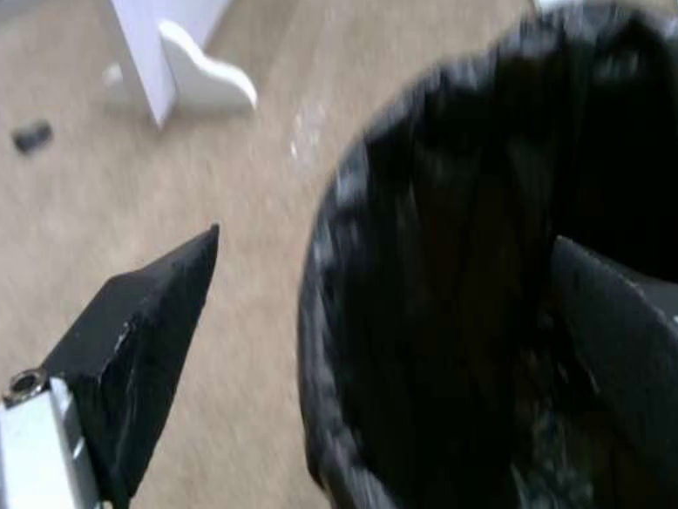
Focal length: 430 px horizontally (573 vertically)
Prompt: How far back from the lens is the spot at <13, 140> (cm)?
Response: 76.7 cm.

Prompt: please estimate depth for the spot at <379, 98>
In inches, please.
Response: 28.4 in.

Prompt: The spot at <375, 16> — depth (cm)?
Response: 86.3 cm.

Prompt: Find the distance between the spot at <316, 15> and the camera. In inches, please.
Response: 35.1 in.

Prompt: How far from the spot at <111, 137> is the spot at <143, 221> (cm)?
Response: 19.5 cm.

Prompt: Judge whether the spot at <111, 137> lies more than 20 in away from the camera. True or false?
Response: True.

